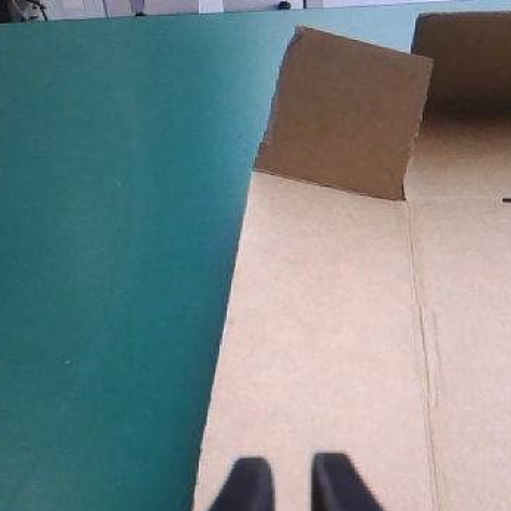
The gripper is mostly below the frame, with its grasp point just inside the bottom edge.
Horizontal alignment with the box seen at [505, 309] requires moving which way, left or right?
right
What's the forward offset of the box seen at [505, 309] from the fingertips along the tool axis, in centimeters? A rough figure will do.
26
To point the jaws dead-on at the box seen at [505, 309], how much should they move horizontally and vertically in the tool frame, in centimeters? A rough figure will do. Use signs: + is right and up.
(12, -6)
